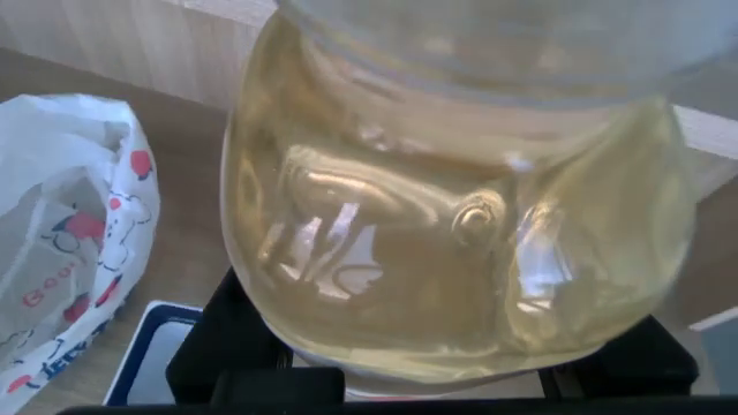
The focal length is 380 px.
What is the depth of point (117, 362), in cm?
33.6
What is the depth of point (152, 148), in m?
0.499
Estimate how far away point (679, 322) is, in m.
0.454
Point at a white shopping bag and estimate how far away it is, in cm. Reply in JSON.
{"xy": [77, 168], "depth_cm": 40.9}
